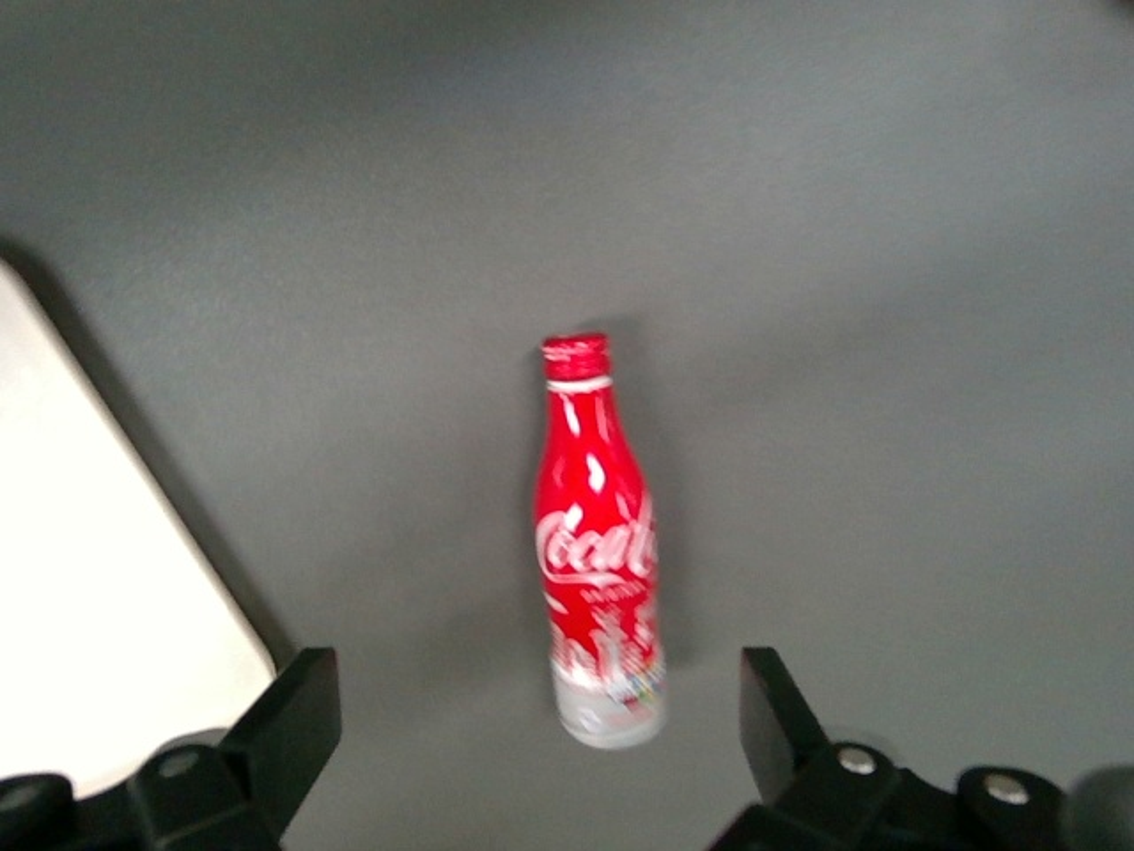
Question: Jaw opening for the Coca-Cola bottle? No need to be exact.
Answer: 2 inches.

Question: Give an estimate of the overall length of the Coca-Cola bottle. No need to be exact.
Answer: 7 inches.

